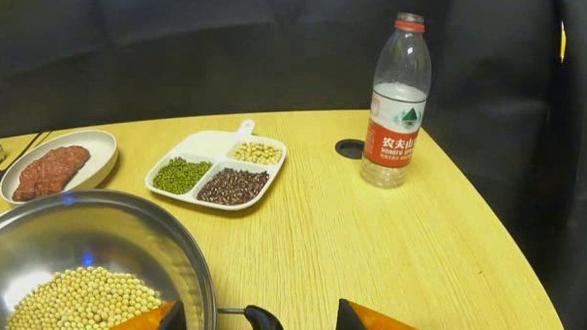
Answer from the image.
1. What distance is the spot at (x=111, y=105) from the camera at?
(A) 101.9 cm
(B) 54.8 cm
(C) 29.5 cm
B
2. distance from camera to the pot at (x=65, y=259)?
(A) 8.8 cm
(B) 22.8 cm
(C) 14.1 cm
B
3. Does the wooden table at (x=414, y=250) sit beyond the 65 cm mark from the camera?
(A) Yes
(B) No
B
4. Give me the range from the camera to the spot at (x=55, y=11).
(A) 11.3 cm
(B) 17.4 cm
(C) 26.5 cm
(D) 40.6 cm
D
